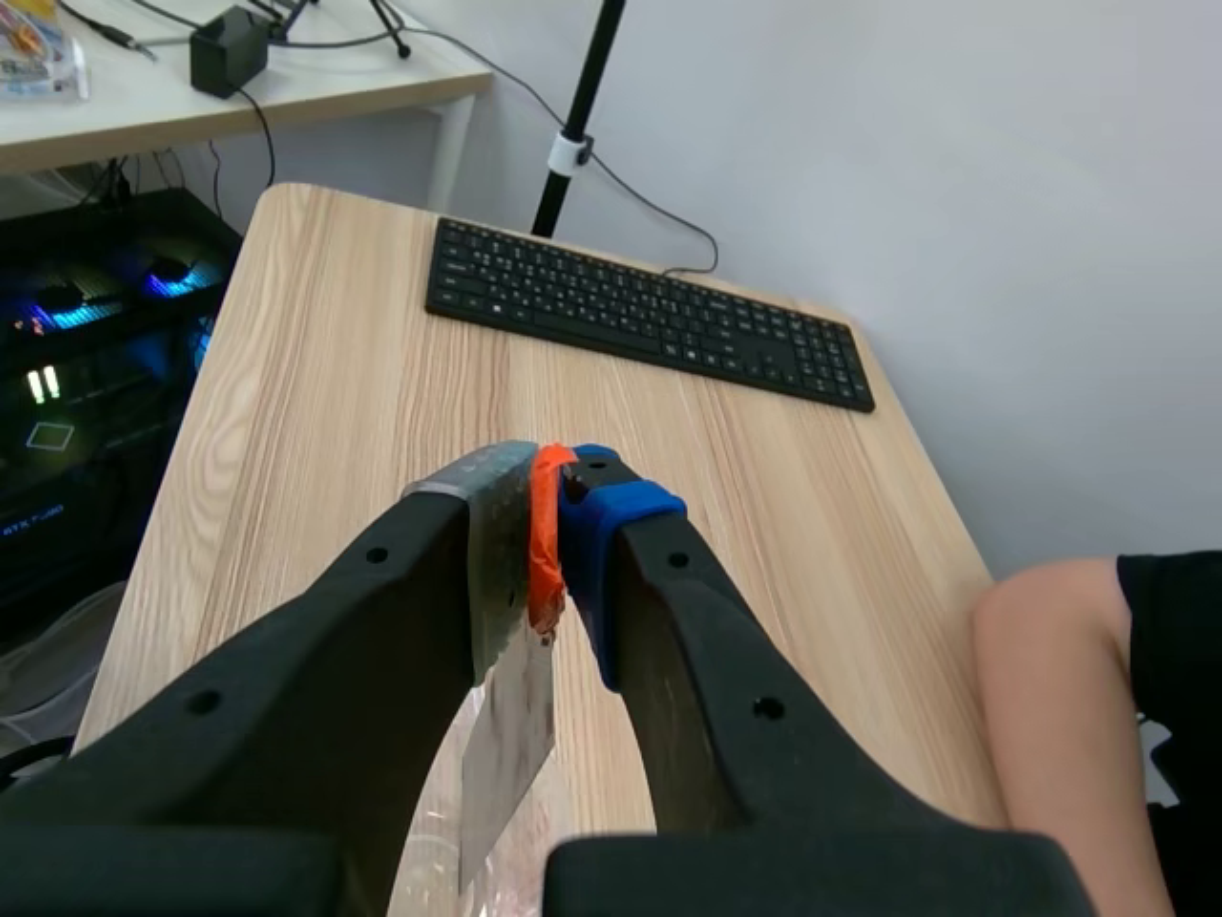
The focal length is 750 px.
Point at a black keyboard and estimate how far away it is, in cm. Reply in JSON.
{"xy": [493, 277], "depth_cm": 61.6}
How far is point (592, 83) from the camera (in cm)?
64.0
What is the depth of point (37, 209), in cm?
90.0
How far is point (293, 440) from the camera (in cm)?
46.0
